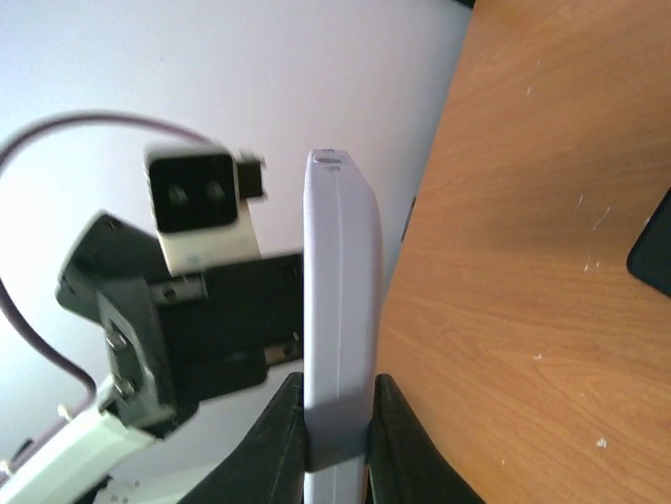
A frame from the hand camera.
Question: i need the depth for pixel x=350, y=147
Reply in plain English.
Answer: In this image, the depth of pixel x=350, y=147 is roughly 73.5 cm.

Question: How far are the case at x=338, y=273 and pixel x=350, y=147 from each other? Reply in plain English.
Answer: The distance from the case at x=338, y=273 to pixel x=350, y=147 is 69.6 cm.

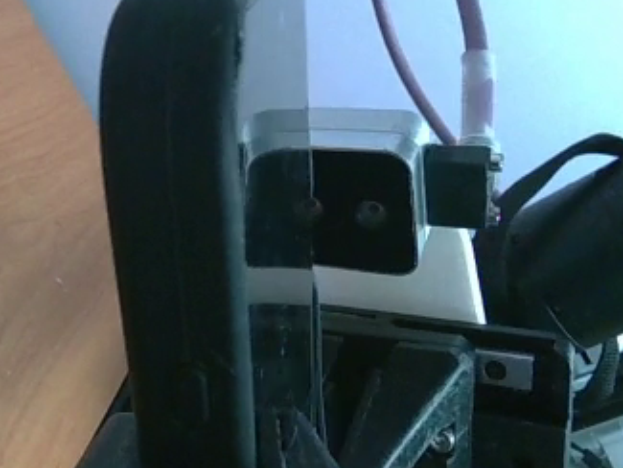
Question: i need the depth for pixel x=514, y=430
Reply in plain English.
Answer: In this image, the depth of pixel x=514, y=430 is roughly 22.7 cm.

Question: How far are the case at x=190, y=257 and pixel x=531, y=223 from each other? Reply in plain English.
Answer: The distance from the case at x=190, y=257 to pixel x=531, y=223 is 23.9 cm.

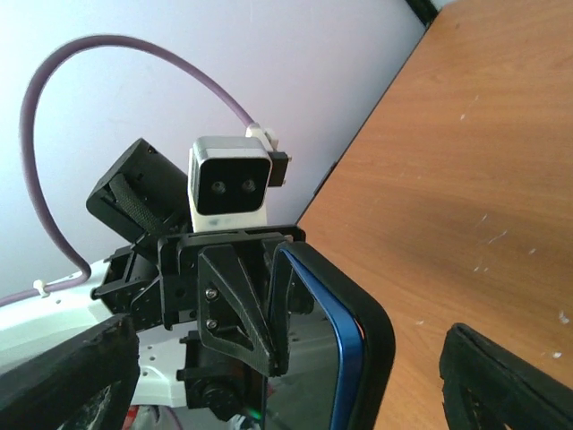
Question: i need the depth for pixel x=106, y=122
Reply in plain English.
Answer: In this image, the depth of pixel x=106, y=122 is roughly 59.0 cm.

Question: How far are pixel x=106, y=122 and the blue-edged phone at x=345, y=367 from each other? Reply in plain English.
Answer: The distance from pixel x=106, y=122 to the blue-edged phone at x=345, y=367 is 61.8 cm.

